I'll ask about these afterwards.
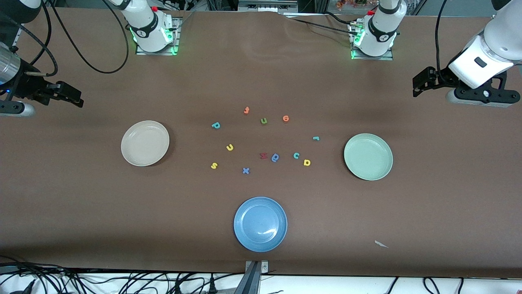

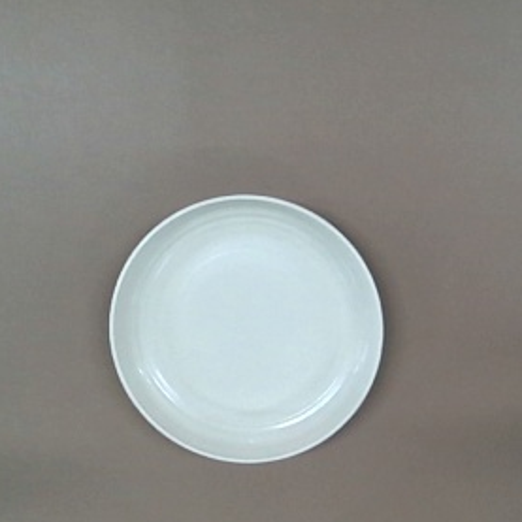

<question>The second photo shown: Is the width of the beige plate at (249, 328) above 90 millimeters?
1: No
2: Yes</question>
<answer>2</answer>
